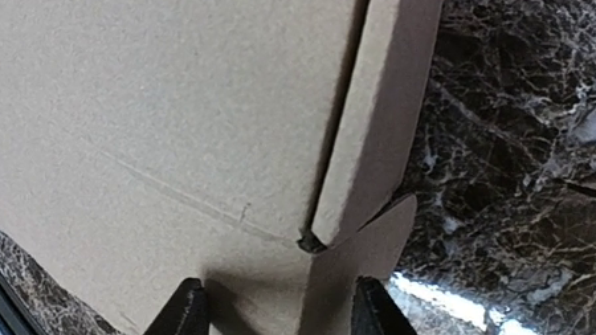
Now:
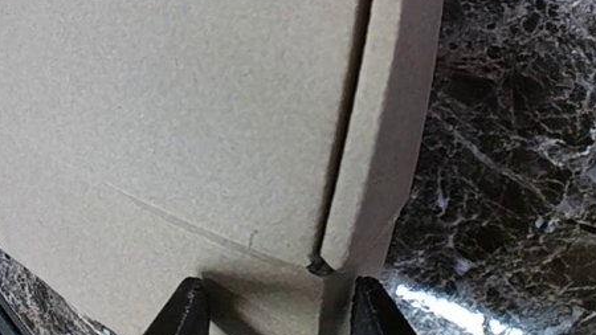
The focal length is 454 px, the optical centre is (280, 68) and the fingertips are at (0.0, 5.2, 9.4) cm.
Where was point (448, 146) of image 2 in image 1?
[435, 103]
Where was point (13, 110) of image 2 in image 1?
[15, 79]
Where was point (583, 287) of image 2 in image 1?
[572, 249]
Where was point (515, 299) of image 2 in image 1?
[504, 260]
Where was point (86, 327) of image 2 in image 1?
[76, 298]
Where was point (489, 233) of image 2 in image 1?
[477, 191]
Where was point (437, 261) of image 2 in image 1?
[425, 219]
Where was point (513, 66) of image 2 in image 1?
[499, 25]
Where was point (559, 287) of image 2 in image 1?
[548, 248]
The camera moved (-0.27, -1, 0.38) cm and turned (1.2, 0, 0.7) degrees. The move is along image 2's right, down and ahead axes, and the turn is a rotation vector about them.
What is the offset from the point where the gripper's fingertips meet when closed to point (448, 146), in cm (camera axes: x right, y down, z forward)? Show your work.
Same point in image 1: (435, 103)
Lens distortion: too large to triangulate
Depth by eye: about 12.3 cm
Right of the camera: about 4.8 cm
Down from the camera: about 2.2 cm
From the fingertips = (right, down, depth) - fingertips = (4.8, 2.2, 12.3) - (0.0, 5.2, 9.4) = (4.8, -3.0, 2.9) cm
Between the fingers? no
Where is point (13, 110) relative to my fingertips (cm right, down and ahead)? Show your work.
Same point in image 1: (15, 79)
Lens distortion: too large to triangulate
Depth by eye: about 12.5 cm
Right of the camera: about -8.3 cm
Down from the camera: about 1.3 cm
From the fingertips = (right, down, depth) - fingertips = (-8.3, 1.3, 12.5) - (0.0, 5.2, 9.4) = (-8.3, -3.9, 3.1) cm
Between the fingers? no
